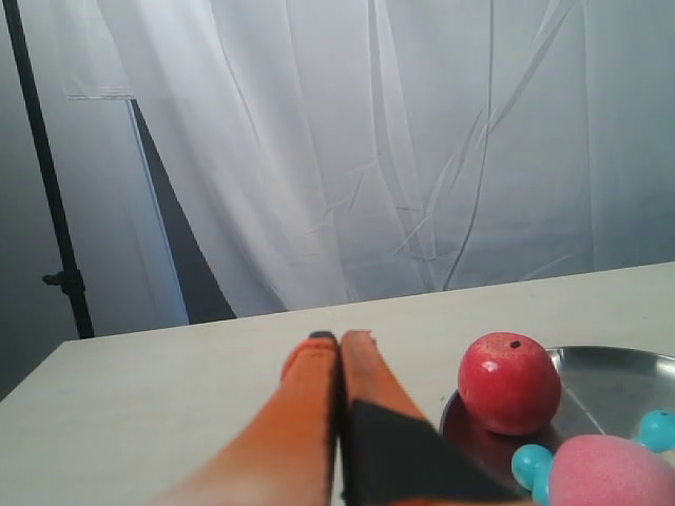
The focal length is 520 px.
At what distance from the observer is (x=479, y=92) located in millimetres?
781

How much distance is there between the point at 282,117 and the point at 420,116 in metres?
0.213

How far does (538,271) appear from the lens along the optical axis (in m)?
0.848

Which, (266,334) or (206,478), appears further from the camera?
(266,334)

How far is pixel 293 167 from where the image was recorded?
2.706 ft

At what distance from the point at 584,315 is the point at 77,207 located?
94.8cm

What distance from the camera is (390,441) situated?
0.074 m

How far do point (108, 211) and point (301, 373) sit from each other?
107.8cm

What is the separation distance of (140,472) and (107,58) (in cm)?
64.1

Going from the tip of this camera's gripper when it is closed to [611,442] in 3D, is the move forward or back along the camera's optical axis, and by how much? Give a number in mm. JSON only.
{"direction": "forward", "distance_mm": 190}

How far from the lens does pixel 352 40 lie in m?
0.771

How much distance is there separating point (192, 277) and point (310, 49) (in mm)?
547

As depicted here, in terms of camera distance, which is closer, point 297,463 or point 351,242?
point 297,463

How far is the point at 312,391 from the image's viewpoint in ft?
0.285

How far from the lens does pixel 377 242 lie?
0.844 metres

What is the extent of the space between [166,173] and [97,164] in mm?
248

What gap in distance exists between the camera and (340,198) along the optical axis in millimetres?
833

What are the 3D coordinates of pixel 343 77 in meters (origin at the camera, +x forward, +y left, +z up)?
(0.787, -0.011, 0.230)

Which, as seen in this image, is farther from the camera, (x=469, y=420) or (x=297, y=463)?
(x=469, y=420)

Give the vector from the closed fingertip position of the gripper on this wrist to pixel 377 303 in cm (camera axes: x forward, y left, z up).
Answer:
(59.1, -5.5, -6.9)

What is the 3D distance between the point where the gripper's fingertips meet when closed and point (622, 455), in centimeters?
25.4

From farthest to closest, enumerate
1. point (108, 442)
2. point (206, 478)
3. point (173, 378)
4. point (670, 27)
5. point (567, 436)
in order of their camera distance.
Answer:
point (670, 27), point (173, 378), point (108, 442), point (567, 436), point (206, 478)

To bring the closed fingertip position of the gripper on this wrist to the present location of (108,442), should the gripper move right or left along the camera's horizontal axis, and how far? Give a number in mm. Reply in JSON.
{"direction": "left", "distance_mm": 219}

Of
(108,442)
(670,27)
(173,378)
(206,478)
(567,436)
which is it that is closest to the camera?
(206,478)

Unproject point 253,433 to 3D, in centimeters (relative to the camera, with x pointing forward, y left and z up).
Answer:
(7.5, 1.2, -2.9)

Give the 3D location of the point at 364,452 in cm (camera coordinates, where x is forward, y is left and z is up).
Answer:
(7.1, -0.4, -3.0)

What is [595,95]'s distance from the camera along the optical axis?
769 mm
